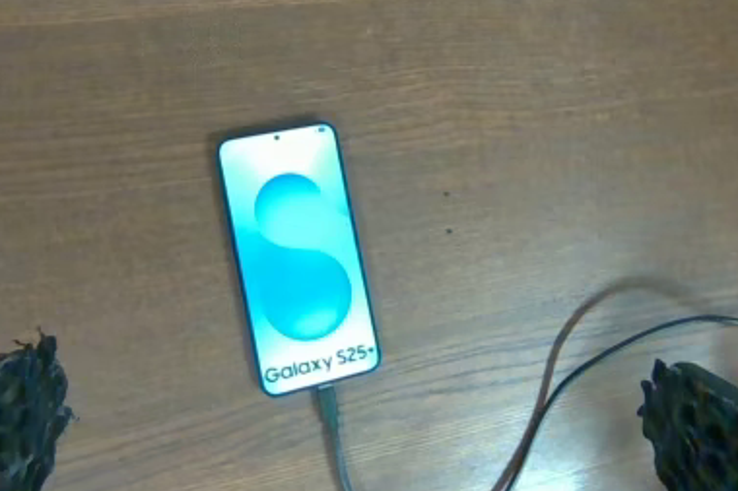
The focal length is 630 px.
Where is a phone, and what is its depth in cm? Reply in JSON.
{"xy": [282, 175], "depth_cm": 38.6}
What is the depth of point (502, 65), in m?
0.441
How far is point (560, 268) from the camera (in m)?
0.437
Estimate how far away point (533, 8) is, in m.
0.451
